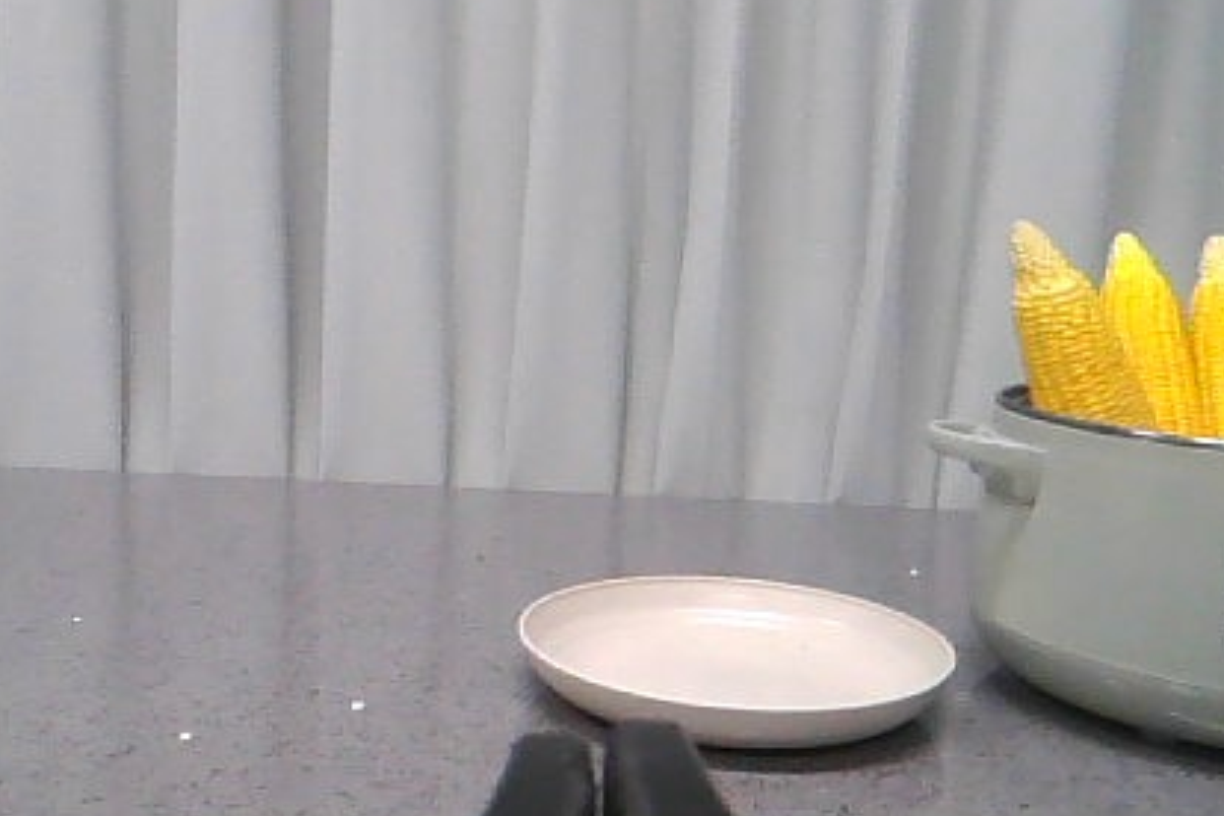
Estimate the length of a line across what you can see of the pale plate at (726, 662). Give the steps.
True size: about 18.6 cm
Edge pixels: (533, 662), (953, 662)
Size in the image = 953 - 533 = 420 px
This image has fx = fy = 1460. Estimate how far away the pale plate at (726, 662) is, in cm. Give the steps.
Distance = focal length * true size / size in the image = 1460 * 18.6 / 420 = 64.7 cm
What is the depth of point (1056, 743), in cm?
62.1
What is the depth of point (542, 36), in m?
1.03
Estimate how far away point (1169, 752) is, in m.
0.62
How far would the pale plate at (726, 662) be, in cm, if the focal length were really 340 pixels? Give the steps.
Distance = focal length * true size / size in the image = 340 * 18.6 / 420 = 15.1 cm
